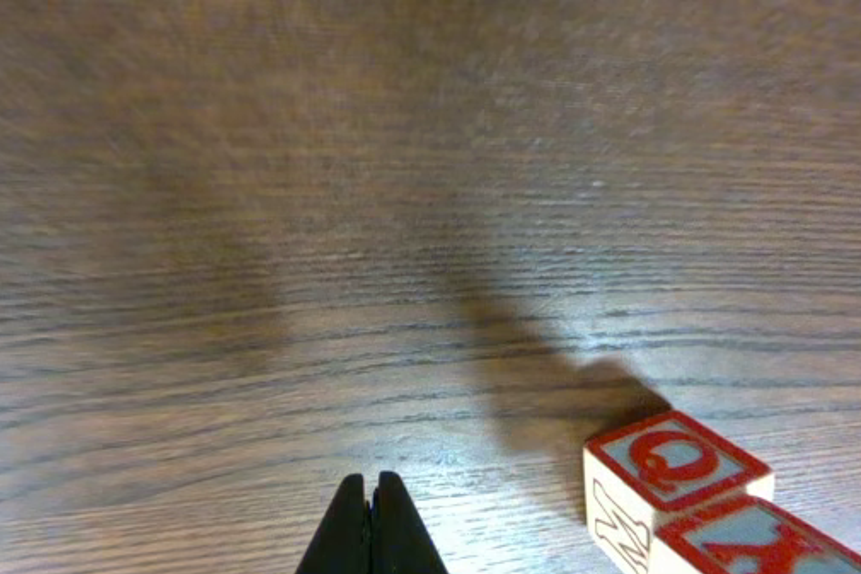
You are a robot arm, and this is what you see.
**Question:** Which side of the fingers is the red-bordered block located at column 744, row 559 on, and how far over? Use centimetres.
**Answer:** From here, 7.0 centimeters to the right.

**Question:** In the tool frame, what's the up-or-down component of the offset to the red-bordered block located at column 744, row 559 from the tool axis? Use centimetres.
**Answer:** 1.6 centimeters down.

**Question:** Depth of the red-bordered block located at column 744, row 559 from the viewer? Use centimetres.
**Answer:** It's 10.3 centimeters away.

